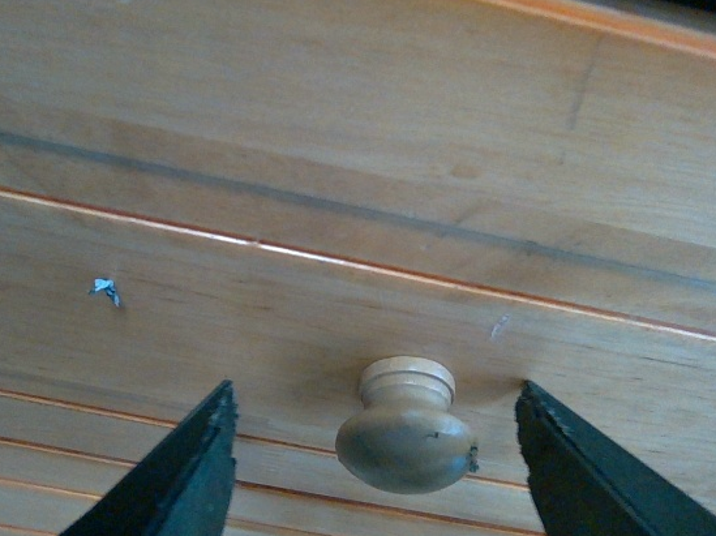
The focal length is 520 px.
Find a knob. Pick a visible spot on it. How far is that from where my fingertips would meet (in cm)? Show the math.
Where the fingertips would meet: pixel (366, 392), depth ≈ 10.0 cm
Knob: pixel (407, 432), depth ≈ 8.7 cm
Forward = object depth - fingertip depth = 8.7 - 10.0 = -1.3 cm
Right of the fingertips ≈ 0.6 cm
Down from the fingertips ≈ 0.4 cm
Distance = √(forward² + right² + down²) = √((-1.3)² + 0.6² + 0.4²) = 1.5 cm
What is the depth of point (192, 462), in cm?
7.5
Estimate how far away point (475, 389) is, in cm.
10.4
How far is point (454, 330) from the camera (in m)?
0.091
